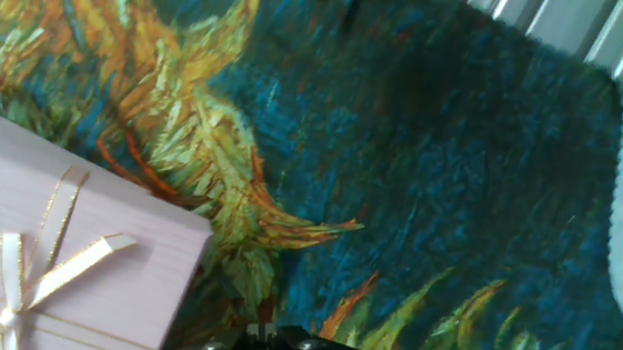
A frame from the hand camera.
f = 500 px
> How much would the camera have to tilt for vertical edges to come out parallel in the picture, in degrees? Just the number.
88
